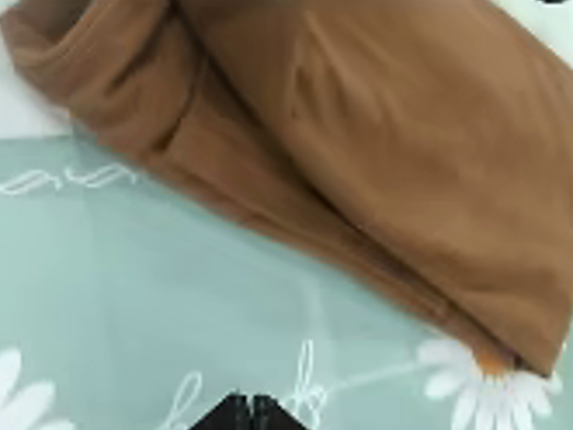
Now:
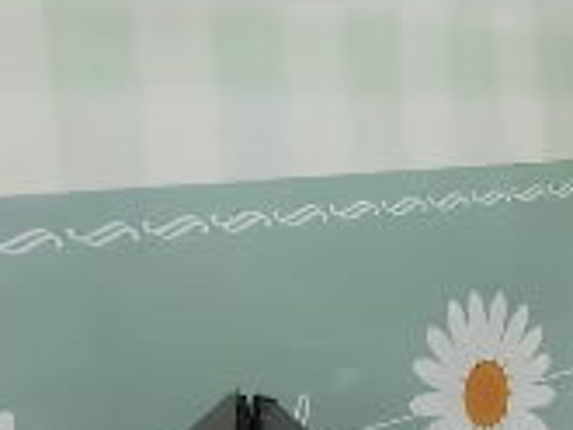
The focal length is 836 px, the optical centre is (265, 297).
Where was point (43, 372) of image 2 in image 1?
[48, 311]
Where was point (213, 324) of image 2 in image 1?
[215, 267]
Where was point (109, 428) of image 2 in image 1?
[115, 367]
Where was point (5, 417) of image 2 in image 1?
[12, 353]
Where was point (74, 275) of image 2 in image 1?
[76, 217]
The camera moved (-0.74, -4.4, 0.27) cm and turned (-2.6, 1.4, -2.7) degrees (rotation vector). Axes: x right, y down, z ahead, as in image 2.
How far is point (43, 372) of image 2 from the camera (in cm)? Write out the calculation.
In image 1: (48, 311)
Lens distortion: small
With the camera's turn undone = (48, 311) rotated by (2.6, -1.4, 2.7) degrees = (26, 262)
Disparity in y = 262 − 372 = -110 px
Pixels from centre = 262 − 297 = -35 px
Depth = (focal length × move down − pixels from centre × move ahead) ÷ disparity = (836 × (-4.4) − (-35) × 0.27) ÷ (-110) = (-3678.4 − (-9.45)) ÷ (-110) = -3668.95 ÷ (-110) = 33.4 cm
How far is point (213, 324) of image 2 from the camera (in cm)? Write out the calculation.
In image 1: (215, 267)
Lens distortion: small
With the camera's turn undone = (215, 267) rotated by (2.6, -1.4, 2.7) degrees = (197, 226)
Disparity in y = 226 − 324 = -98 px
Pixels from centre = 226 − 297 = -71 px
Depth = (focal length × move down − pixels from centre × move ahead) ÷ disparity = (836 × (-4.4) − (-71) × 0.27) ÷ (-98) = (-3678.4 − (-19.17)) ÷ (-98) = -3659.23 ÷ (-98) = 37.3 cm
